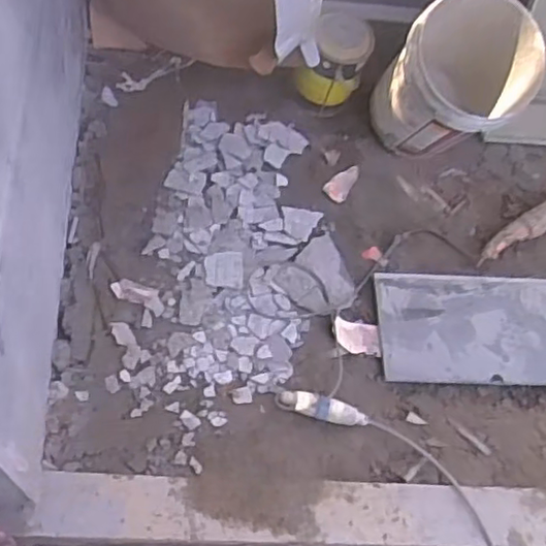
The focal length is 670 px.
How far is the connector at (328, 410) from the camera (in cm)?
148.3
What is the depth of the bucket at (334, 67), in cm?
169.7
